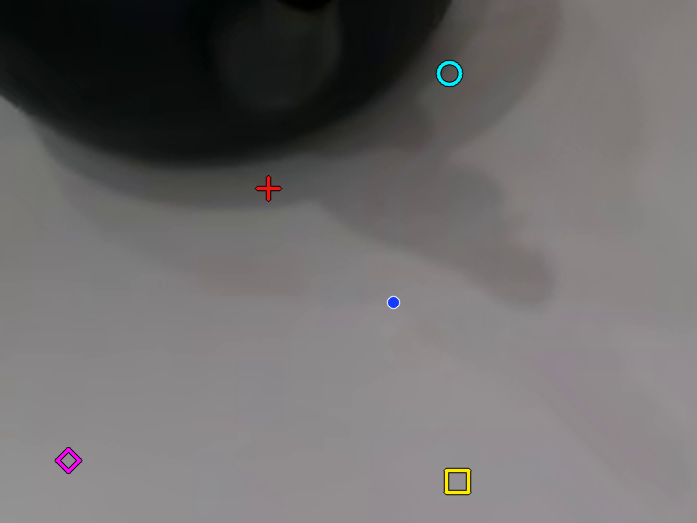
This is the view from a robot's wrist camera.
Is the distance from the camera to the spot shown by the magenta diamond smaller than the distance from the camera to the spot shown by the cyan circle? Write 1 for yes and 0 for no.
1

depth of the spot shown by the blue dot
about 14.3 inches

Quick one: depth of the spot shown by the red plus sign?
about 15.6 inches

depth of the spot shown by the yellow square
about 12.9 inches

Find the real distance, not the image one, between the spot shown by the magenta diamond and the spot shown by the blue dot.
about 3.0 inches

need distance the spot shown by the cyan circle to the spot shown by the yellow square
about 5.0 inches

